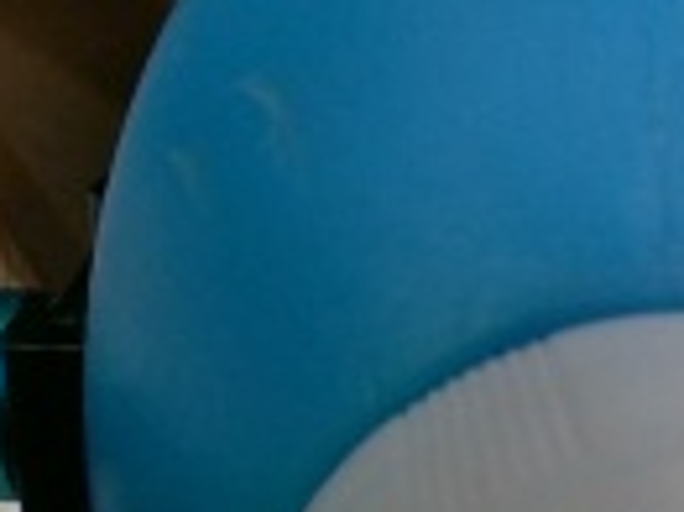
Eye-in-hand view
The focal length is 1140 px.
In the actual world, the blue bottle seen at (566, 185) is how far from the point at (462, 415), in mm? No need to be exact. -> About 19 mm
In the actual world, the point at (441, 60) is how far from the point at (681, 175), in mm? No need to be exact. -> About 20 mm
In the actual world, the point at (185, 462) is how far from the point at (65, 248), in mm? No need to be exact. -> About 78 mm
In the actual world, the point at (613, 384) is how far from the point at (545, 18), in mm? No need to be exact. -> About 29 mm
